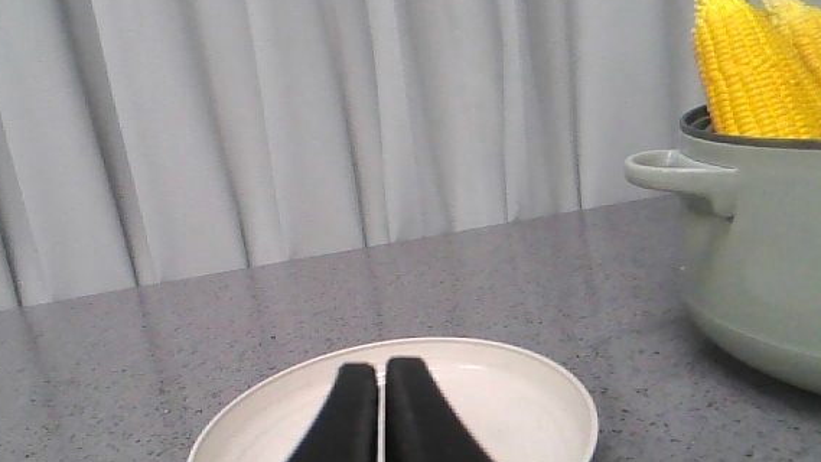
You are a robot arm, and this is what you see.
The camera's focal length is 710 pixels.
- What horizontal-and-vertical displacement aligns the gripper with the cob at <761, 88>? Write numbers in words.
- Right eight inches; up zero inches
- The white plate: still ahead of the fingertips after they advance 5 inches in the direction they face?
- Yes
- Measure the sideways offset of the white plate from the jaws. Write numbers in words.
- Right three inches
- If the hand keeps moving straight where it points, how far until the fingertips are level with the cob at <761, 88>? Write numbers in words.
- Eleven inches
